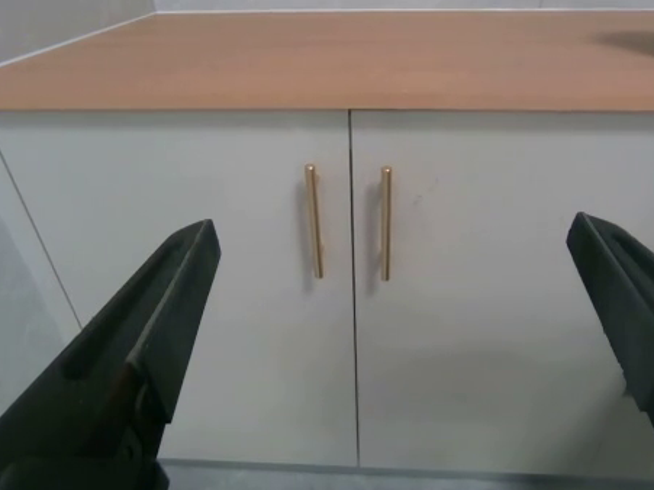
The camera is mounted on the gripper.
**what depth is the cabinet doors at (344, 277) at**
0.605 m

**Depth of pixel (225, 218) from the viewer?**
0.571 m

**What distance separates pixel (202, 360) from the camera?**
0.715 m

